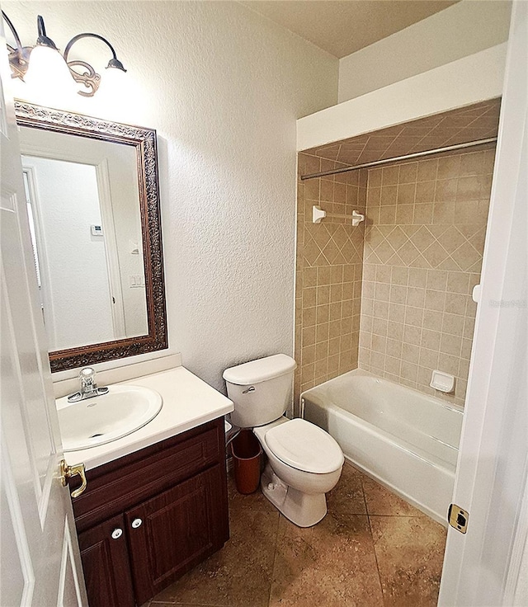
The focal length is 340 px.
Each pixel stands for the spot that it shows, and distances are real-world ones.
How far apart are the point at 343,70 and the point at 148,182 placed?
160 centimetres

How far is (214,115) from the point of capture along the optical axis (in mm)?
1715

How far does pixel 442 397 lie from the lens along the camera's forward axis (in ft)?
7.84

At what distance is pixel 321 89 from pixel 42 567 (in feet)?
8.28

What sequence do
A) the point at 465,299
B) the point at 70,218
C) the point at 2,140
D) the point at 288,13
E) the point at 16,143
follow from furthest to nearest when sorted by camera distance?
the point at 465,299, the point at 288,13, the point at 70,218, the point at 16,143, the point at 2,140

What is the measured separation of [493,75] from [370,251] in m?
1.46

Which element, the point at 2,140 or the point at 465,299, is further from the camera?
the point at 465,299

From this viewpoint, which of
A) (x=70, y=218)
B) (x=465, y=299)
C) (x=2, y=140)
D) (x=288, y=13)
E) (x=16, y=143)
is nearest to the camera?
(x=2, y=140)

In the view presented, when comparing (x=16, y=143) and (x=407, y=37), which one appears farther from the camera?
(x=407, y=37)

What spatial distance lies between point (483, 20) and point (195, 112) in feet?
4.96

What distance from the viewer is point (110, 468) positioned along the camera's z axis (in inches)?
45.9

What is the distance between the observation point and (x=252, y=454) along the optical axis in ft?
6.91

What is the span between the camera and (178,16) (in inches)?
59.8

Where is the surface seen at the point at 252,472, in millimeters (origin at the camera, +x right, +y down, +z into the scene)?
(-67, 1014, 2016)

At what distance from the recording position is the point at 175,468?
133cm

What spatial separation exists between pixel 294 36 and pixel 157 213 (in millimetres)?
1353

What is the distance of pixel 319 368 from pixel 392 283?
85 centimetres

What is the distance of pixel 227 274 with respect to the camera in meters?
1.91

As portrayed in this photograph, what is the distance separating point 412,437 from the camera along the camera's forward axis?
7.82 ft

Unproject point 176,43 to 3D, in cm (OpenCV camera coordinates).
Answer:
(-40, -119, 154)

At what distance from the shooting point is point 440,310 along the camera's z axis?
232 cm

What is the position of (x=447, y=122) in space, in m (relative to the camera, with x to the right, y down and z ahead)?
(0.83, -0.82, 1.53)

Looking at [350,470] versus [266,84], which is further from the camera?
[350,470]
